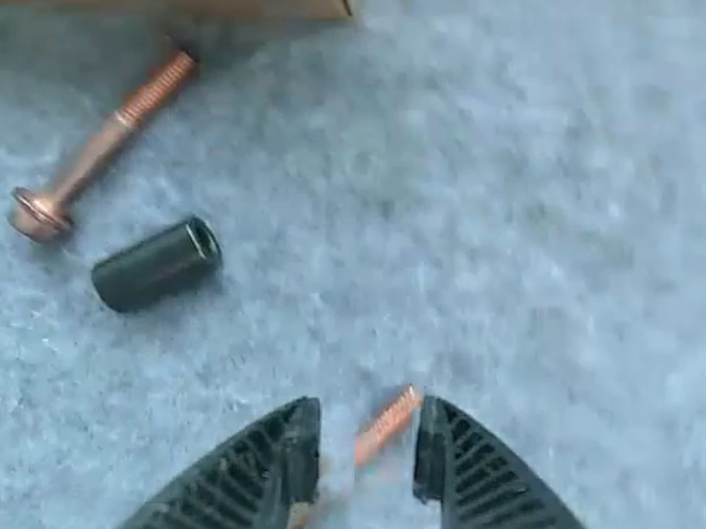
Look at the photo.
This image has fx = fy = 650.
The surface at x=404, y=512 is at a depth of 18 centimeters.
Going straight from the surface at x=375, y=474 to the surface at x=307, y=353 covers 4 centimeters.
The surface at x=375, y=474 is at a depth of 18 centimeters.
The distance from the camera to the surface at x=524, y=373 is 18 centimeters.
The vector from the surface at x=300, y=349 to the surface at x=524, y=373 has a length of 6 centimeters.
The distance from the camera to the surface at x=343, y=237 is 19 centimeters.
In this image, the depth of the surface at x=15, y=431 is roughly 21 centimeters.
